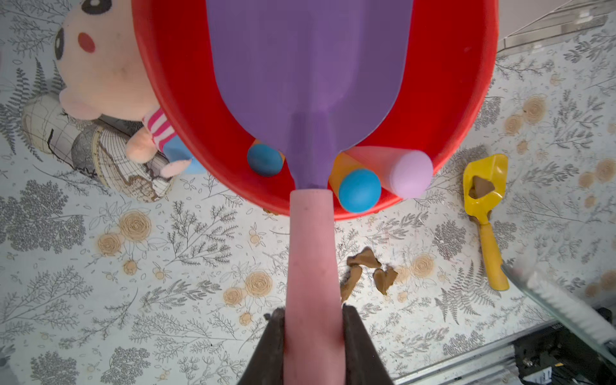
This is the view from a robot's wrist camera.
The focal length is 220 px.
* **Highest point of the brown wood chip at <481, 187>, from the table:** 1.7 cm
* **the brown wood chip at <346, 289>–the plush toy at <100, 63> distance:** 36.3 cm
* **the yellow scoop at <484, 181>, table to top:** 3.2 cm
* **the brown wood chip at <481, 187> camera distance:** 33.3 cm
